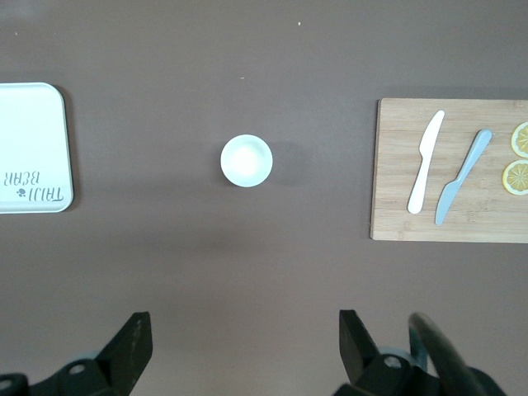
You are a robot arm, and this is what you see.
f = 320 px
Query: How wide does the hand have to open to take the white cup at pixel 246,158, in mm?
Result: 77 mm
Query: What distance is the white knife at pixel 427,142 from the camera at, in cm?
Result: 52.3 cm
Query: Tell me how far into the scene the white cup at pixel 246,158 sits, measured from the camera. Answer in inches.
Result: 19.2 in
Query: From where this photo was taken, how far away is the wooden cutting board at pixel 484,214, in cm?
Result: 53.8 cm
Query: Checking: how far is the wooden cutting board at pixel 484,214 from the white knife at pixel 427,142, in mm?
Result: 160 mm
